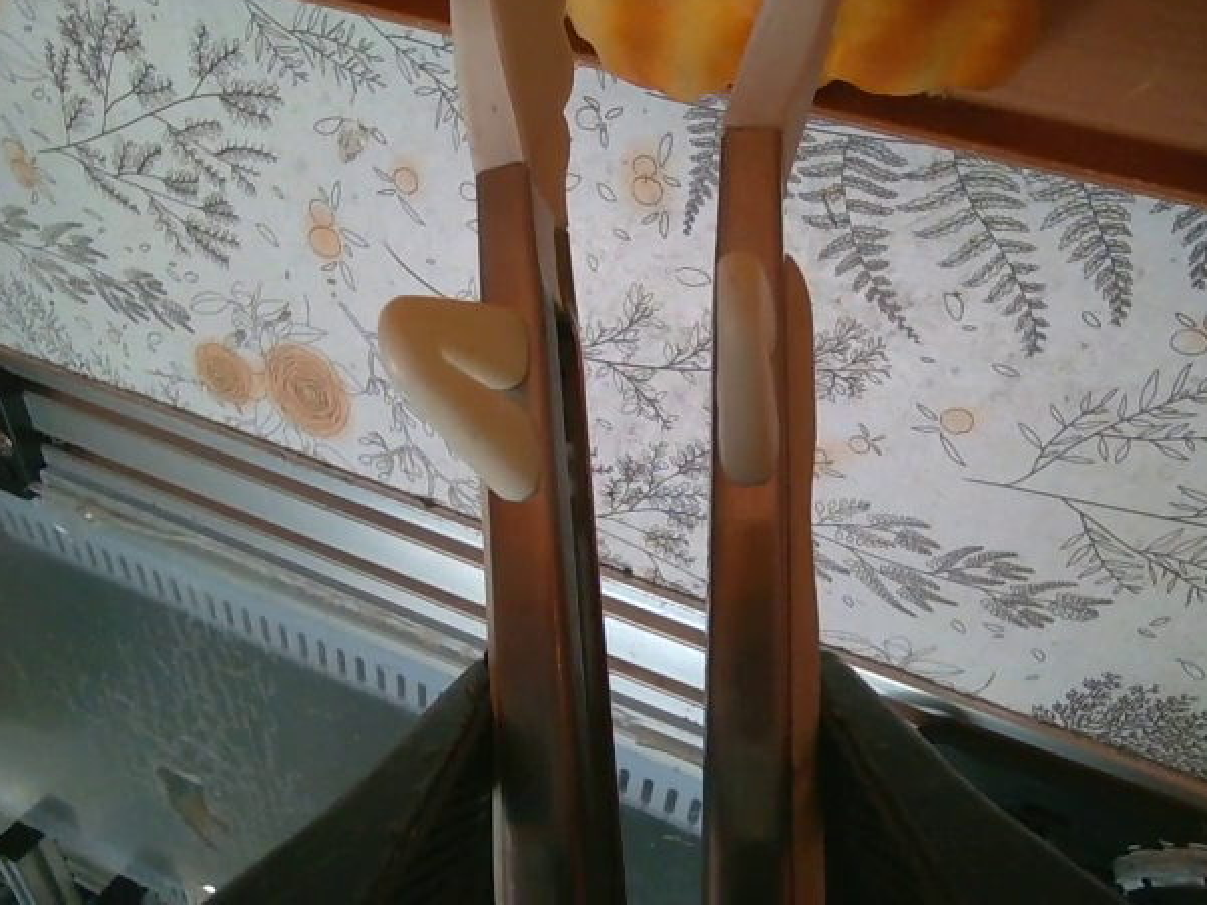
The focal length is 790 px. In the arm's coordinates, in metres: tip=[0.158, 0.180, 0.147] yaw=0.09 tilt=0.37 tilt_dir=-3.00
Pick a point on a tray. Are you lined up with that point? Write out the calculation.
Tray: at (1131, 97)
Spot straight below the gripper: (654, 692)
Error right in the picture ≈ 0.056 m
Error up in the picture ≈ 0.057 m
Picture right, in the arm's axes = (cos(yaw), sin(yaw)) = (cos(0.09), sin(0.09)) = (0.996, 0.090)
Picture up, in the arm's axes = (-sin(yaw), cos(yaw)) = (-0.090, 0.996)
Move = error right × picture right + error up × picture up = 0.056 × (0.996, 0.090) + 0.057 × (-0.090, 0.996) = (0.051, 0.062) m
Goal = tip + move = (0.158, 0.180) + (0.051, 0.062) = (0.209, 0.242) m
Length of the move = √(0.051² + 0.062²) = 0.080 m
Lined up (within 0.02 m)? 0.080 ≥ 0.02, so no
